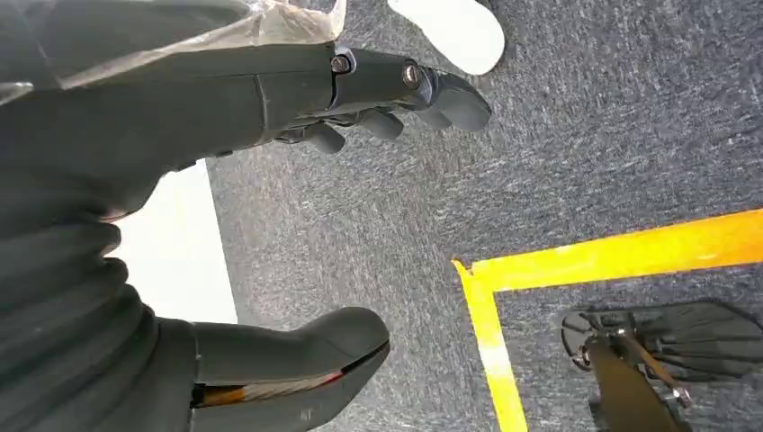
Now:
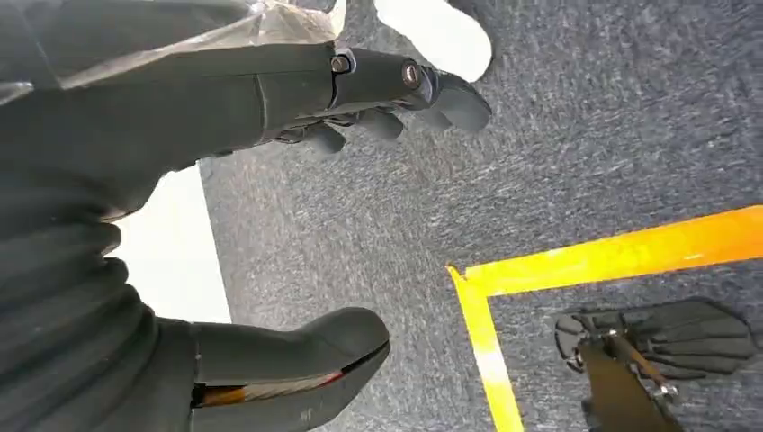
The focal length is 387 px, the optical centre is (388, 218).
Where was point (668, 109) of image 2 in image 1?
[686, 104]
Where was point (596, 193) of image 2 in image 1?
[609, 189]
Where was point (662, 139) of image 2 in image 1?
[679, 136]
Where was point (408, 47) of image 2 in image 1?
[419, 36]
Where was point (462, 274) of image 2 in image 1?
[468, 268]
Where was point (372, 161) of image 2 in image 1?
[379, 152]
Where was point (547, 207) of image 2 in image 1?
[557, 202]
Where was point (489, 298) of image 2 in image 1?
[495, 293]
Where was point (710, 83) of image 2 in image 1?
[732, 78]
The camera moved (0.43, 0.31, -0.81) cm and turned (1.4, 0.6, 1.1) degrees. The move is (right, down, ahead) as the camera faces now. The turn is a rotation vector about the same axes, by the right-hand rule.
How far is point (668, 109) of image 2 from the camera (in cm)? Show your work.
Match in image 1: (686, 104)
Lens distortion: small
Without the rotation = (686, 104) rotated by (-1.4, -0.6, -1.1) degrees = (675, 110)
Disparity in x = 675 − 668 = 7 px, too small to triangulate
Estimated depth ≈ 48.3 cm
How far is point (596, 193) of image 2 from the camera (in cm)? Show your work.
Match in image 1: (609, 189)
Lens distortion: small
Without the rotation = (609, 189) rotated by (-1.4, -0.6, -1.1) degrees = (603, 194)
Disparity in x = 603 − 596 = 7 px, too small to triangulate
Estimated depth ≈ 55.1 cm
